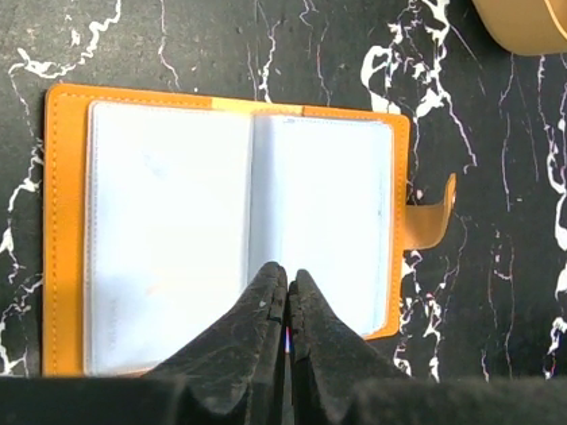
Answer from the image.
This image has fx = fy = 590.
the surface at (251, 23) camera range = 9 inches
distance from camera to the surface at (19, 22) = 7 inches
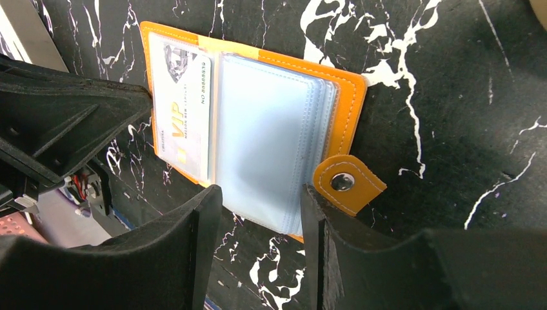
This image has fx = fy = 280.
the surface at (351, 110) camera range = 5 inches
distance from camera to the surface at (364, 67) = 5 inches
